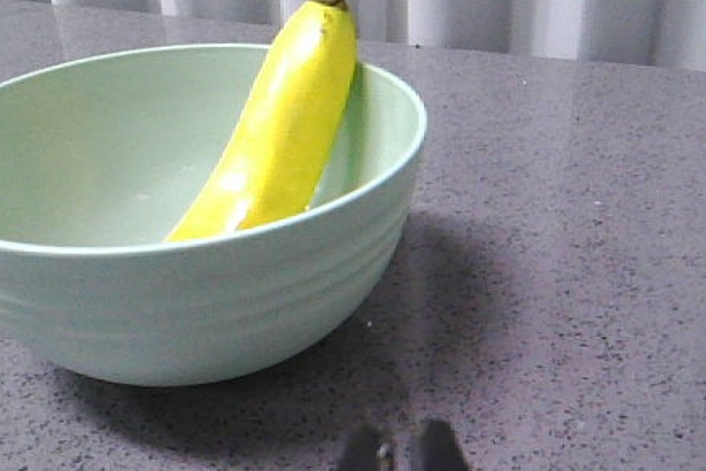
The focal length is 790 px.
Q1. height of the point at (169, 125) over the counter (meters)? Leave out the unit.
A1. 0.060

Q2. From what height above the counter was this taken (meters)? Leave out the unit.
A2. 0.210

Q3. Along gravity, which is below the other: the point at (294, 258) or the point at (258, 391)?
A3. point at (258, 391)

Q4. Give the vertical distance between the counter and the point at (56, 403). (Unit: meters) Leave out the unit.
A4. 0.000

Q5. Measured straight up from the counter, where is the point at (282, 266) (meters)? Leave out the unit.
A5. 0.079

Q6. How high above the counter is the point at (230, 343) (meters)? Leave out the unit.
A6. 0.049

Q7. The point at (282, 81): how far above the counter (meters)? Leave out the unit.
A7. 0.096

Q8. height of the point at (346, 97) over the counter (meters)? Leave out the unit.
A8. 0.084

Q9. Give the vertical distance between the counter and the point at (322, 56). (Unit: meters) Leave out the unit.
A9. 0.104

